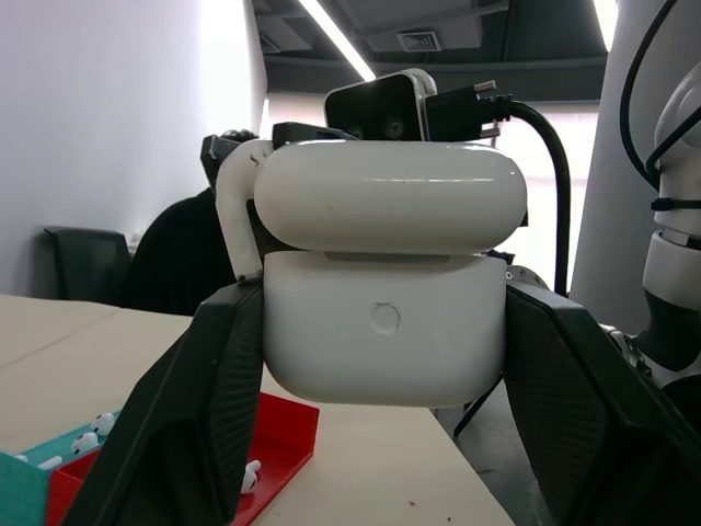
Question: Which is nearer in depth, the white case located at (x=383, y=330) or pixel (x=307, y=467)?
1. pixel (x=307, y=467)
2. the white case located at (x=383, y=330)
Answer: 2. the white case located at (x=383, y=330)

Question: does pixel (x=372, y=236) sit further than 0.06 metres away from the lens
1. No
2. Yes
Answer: 2. Yes

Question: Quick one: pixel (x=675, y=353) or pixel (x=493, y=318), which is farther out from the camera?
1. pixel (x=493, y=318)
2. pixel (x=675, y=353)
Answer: 2. pixel (x=675, y=353)

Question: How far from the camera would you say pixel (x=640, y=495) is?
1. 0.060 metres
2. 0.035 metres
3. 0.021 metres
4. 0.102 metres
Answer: 1. 0.060 metres

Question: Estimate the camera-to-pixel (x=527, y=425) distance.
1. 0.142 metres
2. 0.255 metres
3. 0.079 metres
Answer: 3. 0.079 metres

